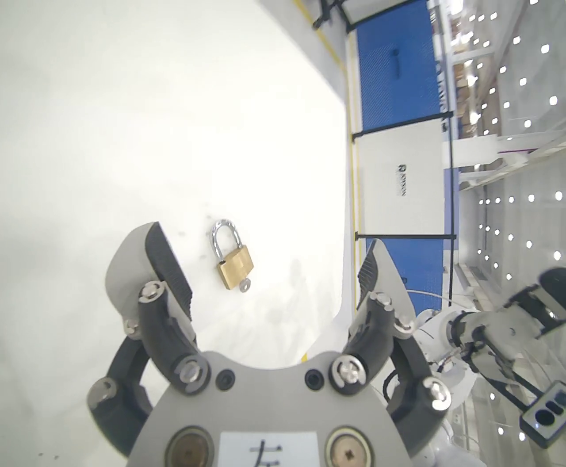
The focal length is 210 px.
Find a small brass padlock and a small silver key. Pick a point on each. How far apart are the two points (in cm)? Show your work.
Small brass padlock: at (234, 263), depth ≈ 25.0 cm
Small silver key: at (243, 286), depth ≈ 27.9 cm
Difference across the image ≈ 3.5 cm
Depth difference = 27.9 - 25.0 = 2.9 cm
Total distance = √(difference across the image² + depth difference²) = √(3.5² + 2.9²) = 4.5 cm
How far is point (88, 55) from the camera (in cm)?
13.3
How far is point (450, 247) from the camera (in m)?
2.559
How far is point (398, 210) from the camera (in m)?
2.847
